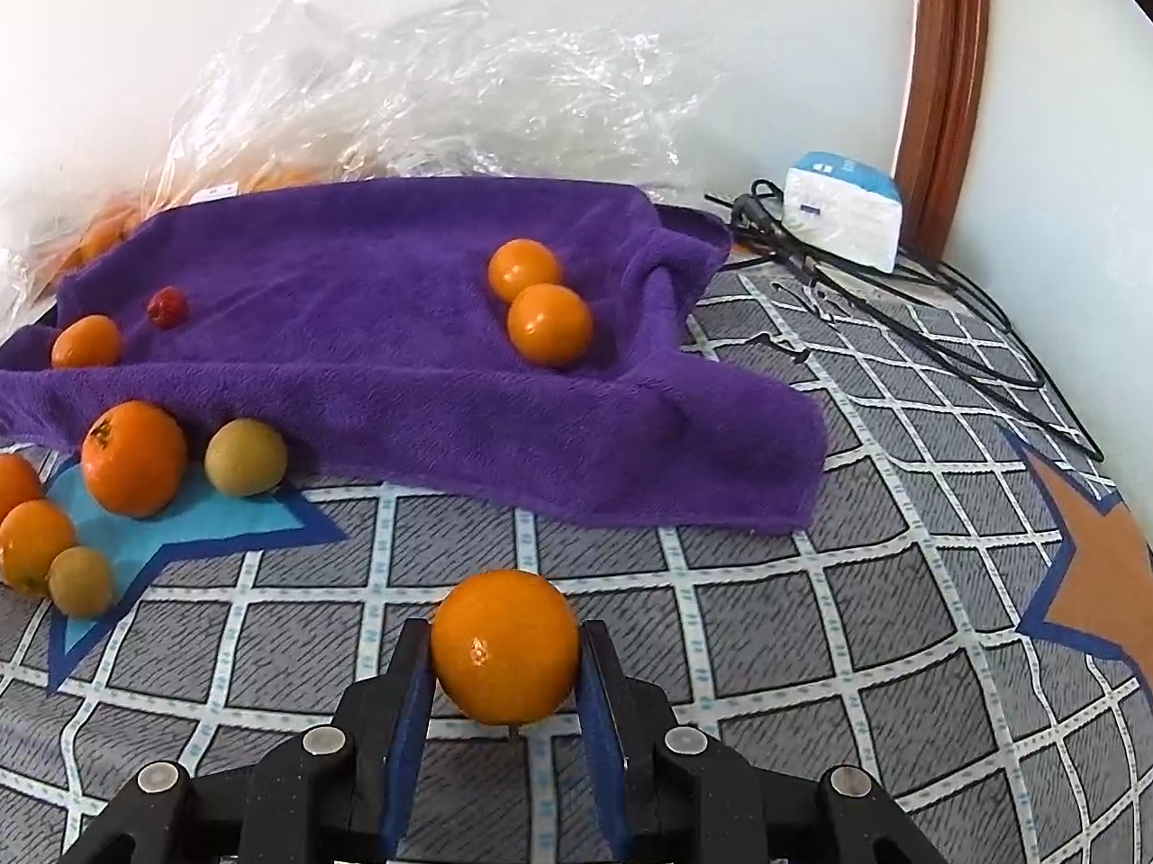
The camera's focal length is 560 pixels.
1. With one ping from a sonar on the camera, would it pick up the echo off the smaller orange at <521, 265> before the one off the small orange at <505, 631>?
No.
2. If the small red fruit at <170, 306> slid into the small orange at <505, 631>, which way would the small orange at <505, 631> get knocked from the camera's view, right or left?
Right.
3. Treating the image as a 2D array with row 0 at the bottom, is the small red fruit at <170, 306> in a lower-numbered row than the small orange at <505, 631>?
No.
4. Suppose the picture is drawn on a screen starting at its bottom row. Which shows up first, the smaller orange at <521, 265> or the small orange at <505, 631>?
The small orange.
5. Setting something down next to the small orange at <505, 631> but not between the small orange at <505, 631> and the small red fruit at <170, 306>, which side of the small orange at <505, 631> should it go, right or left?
Right.
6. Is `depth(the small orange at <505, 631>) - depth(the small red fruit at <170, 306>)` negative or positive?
Negative.
